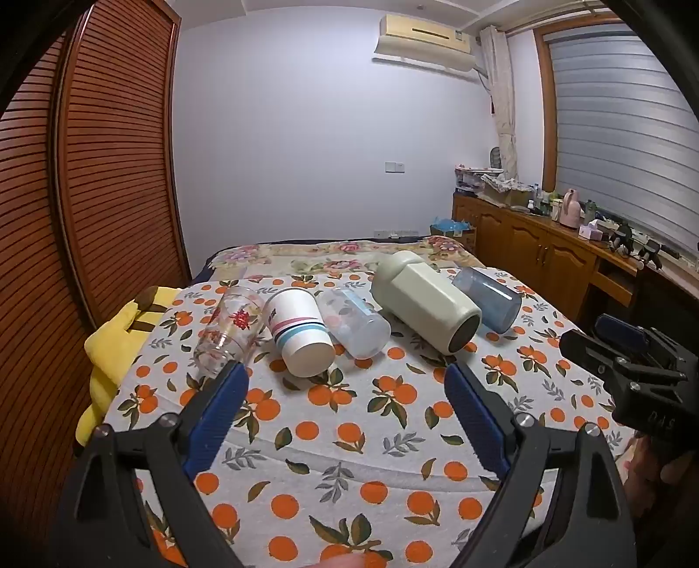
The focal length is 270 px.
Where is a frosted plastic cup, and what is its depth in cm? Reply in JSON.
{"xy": [354, 323], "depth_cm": 28.3}
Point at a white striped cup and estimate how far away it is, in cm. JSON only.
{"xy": [299, 332], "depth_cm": 25.6}
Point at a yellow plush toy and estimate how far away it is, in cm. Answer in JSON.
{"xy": [118, 332], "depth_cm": 40.2}
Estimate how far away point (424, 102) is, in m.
1.843
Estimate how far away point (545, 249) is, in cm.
126.7
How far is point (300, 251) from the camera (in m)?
1.380
